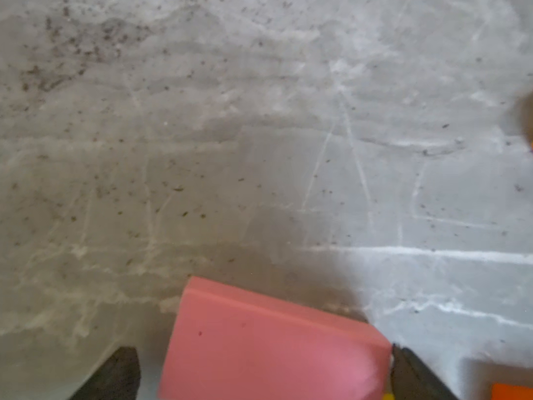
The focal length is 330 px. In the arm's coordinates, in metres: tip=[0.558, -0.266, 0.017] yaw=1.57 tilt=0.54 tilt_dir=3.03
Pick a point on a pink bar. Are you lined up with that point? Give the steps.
Pink bar: at (266, 375)
Spot straight below the gripper: (257, 367)
Offset right in the image ≈ 0.001 m
Offset up in the image ≈ 0.004 m
Image right, in the arm's axes = (cos(yaw), sin(yaw)) = (cos(1.57), sin(1.57)) = (0.001, 1.000)
Image up, in the arm's axes = (-sin(yaw), cos(yaw)) = (-1.000, 0.001)
Move = offset right · image right + offset up · image up = 0.001 · (0.001, 1.000) + 0.004 · (-1.000, 0.001) = (-0.004, 0.001) m
Target = tip + move = (0.558, -0.266) + (-0.004, 0.001) = (0.554, -0.265) m
Length of the move = √((-0.004)² + 0.001²) = 0.004 m
Lined up (within 0.02 m)? 0.004 < 0.02, so yes
